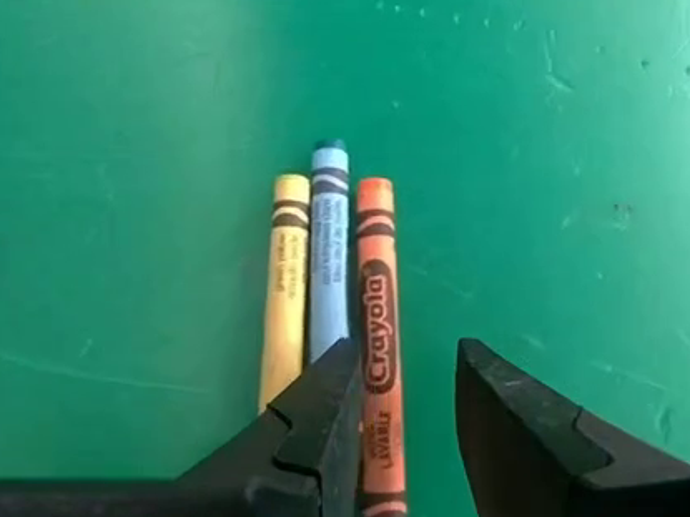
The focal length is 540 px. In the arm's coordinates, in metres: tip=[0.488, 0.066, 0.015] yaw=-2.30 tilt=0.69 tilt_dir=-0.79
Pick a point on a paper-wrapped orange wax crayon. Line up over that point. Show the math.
Paper-wrapped orange wax crayon: pixel (374, 364)
Where the gripper would land: (412, 377)
Offset right in the picture: about -0.009 m
Offset up in the picture: about 0.001 m
Picture right, in the arm's axes = (cos(yaw), sin(yaw)) = (cos(-2.30), sin(-2.30)) = (-0.666, -0.746)
Picture up, in the arm's axes = (-sin(yaw), cos(yaw)) = (0.746, -0.666)
Move = offset right * picture right + offset up * picture up = -0.009 * (-0.666, -0.746) + 0.001 * (0.746, -0.666) = (0.007, 0.006) m
Target = tip + move = (0.488, 0.066) + (0.007, 0.006) = (0.495, 0.072) m
Distance to move = sqrt(0.007^2 + 0.006^2) = 0.009 m
Already lined up (within 0.02 m)? 0.009 < 0.02, so yes
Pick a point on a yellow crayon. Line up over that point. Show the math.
Yellow crayon: pixel (285, 281)
Where the gripper would land: (412, 377)
Offset right in the picture: about -0.029 m
Offset up in the picture: about 0.019 m
Picture right, in the arm's axes = (cos(yaw), sin(yaw)) = (cos(-2.30), sin(-2.30)) = (-0.666, -0.746)
Picture up, in the arm's axes = (-sin(yaw), cos(yaw)) = (0.746, -0.666)
Move = offset right * picture right + offset up * picture up = -0.029 * (-0.666, -0.746) + 0.019 * (0.746, -0.666) = (0.033, 0.009) m
Target = tip + move = (0.488, 0.066) + (0.033, 0.009) = (0.521, 0.075) m
Distance to move = sqrt(0.033^2 + 0.009^2) = 0.034 m
Already lined up (within 0.02 m)? 0.034 >= 0.02, so no
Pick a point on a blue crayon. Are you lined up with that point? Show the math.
Blue crayon: pixel (325, 256)
Where the gripper would land: (412, 377)
Offset right in the picture: about -0.021 m
Offset up in the picture: about 0.025 m
Picture right, in the arm's axes = (cos(yaw), sin(yaw)) = (cos(-2.30), sin(-2.30)) = (-0.666, -0.746)
Picture up, in the arm's axes = (-sin(yaw), cos(yaw)) = (0.746, -0.666)
Move = offset right * picture right + offset up * picture up = -0.021 * (-0.666, -0.746) + 0.025 * (0.746, -0.666) = (0.033, -0.001) m
Target = tip + move = (0.488, 0.066) + (0.033, -0.001) = (0.521, 0.065) m
Distance to move = sqrt(0.033^2 + (-0.001)^2) = 0.033 m
Lined up (within 0.02 m)? 0.033 >= 0.02, so no
